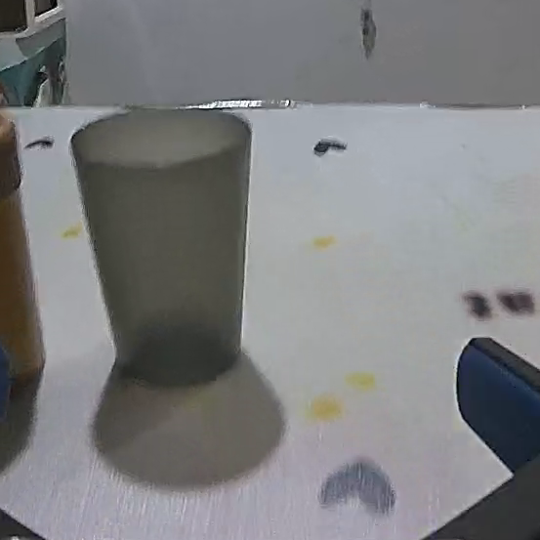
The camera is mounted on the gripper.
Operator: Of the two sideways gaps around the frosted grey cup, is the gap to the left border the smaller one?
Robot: yes
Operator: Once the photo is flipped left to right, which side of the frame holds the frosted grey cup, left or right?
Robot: right
